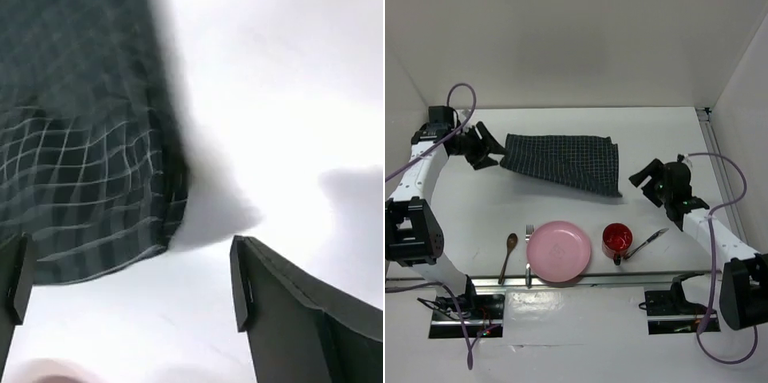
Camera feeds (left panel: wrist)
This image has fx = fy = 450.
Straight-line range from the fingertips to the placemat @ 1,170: 23.2 centimetres.
